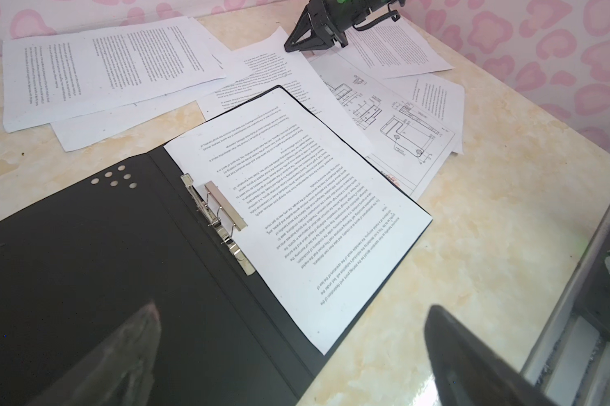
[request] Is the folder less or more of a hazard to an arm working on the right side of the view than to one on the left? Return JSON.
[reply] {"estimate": "less"}
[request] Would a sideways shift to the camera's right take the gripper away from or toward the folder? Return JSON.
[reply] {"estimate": "away from"}
